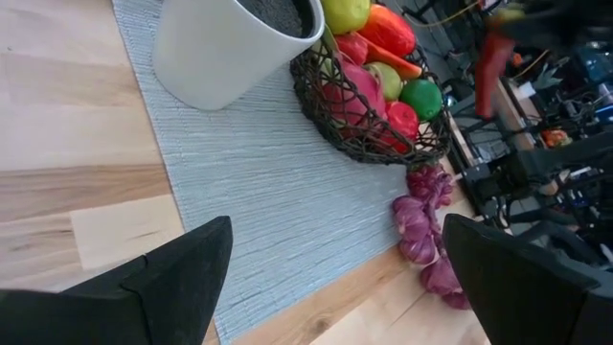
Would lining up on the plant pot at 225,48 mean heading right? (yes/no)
no

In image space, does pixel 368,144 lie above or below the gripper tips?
above

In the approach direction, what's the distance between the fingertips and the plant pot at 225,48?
16.6 cm

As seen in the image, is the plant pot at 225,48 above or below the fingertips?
above

